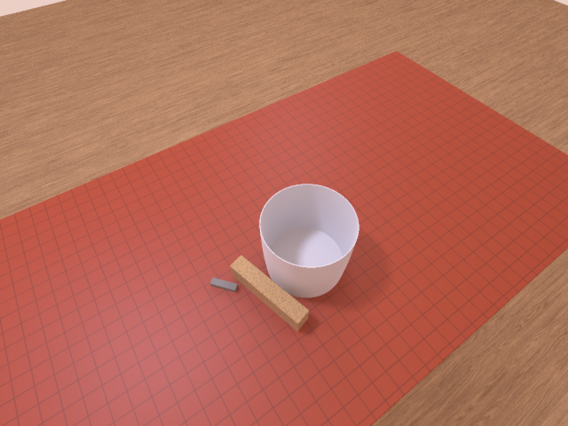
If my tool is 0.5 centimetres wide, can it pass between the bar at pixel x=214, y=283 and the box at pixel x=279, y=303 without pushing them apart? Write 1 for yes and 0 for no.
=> 1
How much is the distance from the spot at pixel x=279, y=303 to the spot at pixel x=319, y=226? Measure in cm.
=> approx. 23.3 centimetres
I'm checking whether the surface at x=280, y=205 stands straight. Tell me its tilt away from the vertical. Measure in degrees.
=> approx. 1 deg
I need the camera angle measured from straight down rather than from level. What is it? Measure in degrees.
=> approx. 35 deg
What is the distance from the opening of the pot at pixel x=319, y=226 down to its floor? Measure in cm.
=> approx. 16.4 centimetres
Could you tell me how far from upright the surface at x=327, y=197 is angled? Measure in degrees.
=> approx. 0 deg
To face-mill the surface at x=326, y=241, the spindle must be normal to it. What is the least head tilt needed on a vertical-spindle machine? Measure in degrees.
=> approx. 1 deg
